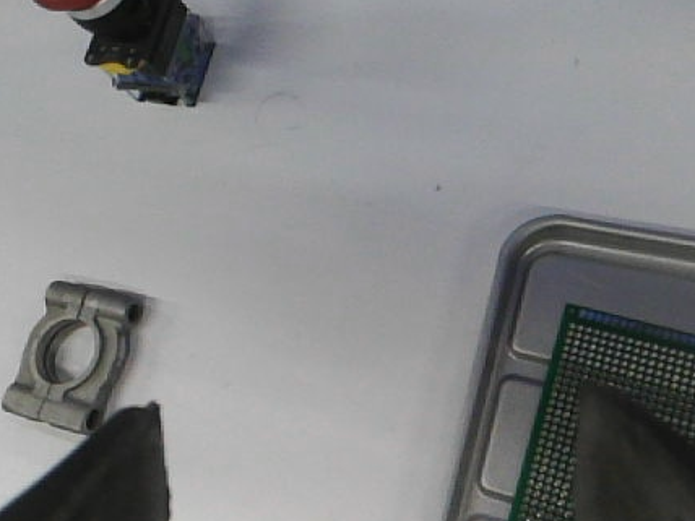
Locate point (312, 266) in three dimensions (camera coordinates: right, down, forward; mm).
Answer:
(-13, 2, 299)

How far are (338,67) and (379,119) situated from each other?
0.031 m

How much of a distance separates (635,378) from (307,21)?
19.4cm

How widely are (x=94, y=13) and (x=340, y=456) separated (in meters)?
0.178

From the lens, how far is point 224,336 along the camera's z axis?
0.982 feet

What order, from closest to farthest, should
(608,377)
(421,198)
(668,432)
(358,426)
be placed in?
(668,432) < (608,377) < (358,426) < (421,198)

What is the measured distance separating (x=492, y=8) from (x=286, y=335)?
15.0 centimetres

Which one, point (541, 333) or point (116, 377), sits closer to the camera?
point (541, 333)

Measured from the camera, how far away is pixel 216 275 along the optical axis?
30.9 cm

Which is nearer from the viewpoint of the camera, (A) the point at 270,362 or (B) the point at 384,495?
(B) the point at 384,495

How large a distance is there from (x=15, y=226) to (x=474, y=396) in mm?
211

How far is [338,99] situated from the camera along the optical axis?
0.319 metres

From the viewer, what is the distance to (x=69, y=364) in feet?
1.024

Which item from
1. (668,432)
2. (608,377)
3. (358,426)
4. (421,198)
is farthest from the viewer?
(421,198)

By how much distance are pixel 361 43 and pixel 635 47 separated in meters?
0.106

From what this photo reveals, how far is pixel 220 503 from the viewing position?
27.9 cm

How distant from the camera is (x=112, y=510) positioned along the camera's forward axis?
95mm

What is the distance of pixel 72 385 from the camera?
0.978 ft

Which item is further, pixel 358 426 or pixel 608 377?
pixel 358 426

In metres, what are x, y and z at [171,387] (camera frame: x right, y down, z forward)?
(-0.065, 0.047, 0.299)

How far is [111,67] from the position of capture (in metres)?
0.311

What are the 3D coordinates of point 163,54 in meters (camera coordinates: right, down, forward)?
(-0.072, -0.081, 0.314)

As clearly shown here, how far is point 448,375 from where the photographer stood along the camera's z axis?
271 millimetres
